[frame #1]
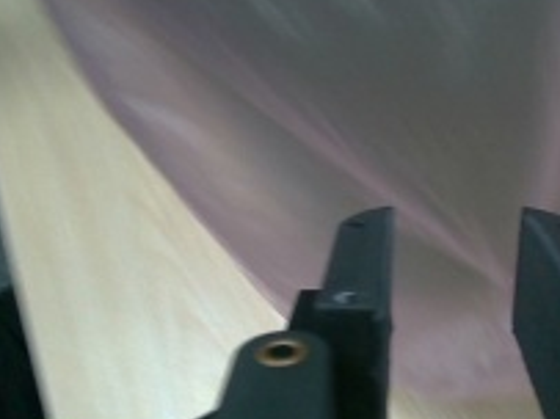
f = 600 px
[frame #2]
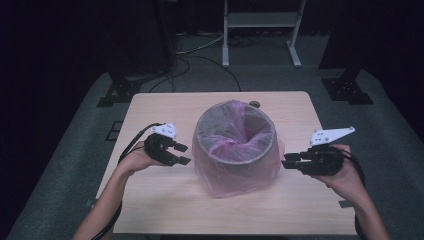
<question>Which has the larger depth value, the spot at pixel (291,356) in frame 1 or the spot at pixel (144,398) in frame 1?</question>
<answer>the spot at pixel (144,398) in frame 1</answer>
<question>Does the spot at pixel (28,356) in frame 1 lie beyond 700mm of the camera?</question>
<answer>no</answer>
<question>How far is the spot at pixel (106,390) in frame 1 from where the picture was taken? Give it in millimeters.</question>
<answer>285mm</answer>
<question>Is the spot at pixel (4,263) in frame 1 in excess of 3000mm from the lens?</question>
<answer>no</answer>
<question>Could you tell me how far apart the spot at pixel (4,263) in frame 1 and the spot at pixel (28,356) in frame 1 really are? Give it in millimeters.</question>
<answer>939mm</answer>
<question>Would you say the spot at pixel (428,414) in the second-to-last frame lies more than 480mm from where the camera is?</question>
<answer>no</answer>
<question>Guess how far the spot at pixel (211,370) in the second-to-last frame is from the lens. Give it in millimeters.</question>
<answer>274mm</answer>
